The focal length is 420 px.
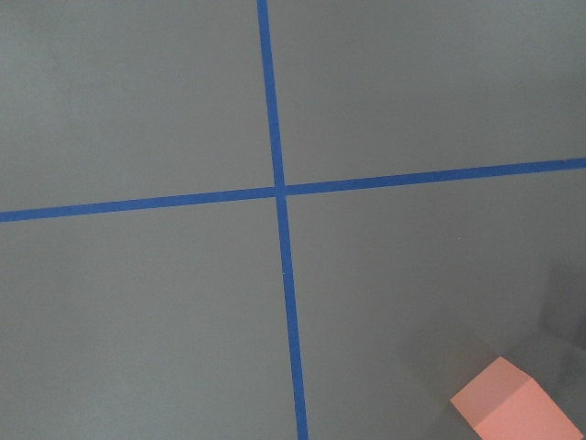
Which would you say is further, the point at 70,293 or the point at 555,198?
the point at 70,293

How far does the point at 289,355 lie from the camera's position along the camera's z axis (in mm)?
395

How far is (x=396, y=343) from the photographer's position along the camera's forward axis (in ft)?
1.276

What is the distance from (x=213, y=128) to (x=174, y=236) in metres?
0.108

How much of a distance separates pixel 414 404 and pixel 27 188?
1.375 feet

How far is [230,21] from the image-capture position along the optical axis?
15.59 inches

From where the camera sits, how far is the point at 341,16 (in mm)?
390

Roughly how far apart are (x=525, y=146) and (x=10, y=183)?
1.587 feet

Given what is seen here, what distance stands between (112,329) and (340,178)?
0.851 feet

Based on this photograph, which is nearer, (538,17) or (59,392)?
(538,17)

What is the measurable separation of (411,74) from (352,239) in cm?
15.9

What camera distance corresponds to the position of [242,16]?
15.56 inches

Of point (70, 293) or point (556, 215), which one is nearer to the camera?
point (556, 215)

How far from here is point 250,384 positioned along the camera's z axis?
0.398 meters

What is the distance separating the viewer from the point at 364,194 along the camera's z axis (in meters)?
0.390

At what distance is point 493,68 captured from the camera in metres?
0.382

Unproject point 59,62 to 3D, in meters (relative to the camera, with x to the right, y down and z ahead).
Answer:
(-0.225, -0.153, 0.407)

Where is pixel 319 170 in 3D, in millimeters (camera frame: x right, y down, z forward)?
(24, -48, 392)

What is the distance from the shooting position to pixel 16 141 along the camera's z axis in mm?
410

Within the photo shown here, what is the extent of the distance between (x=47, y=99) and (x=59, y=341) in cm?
23.3

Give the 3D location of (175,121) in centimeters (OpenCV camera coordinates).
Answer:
(-11.1, -9.4, 40.0)
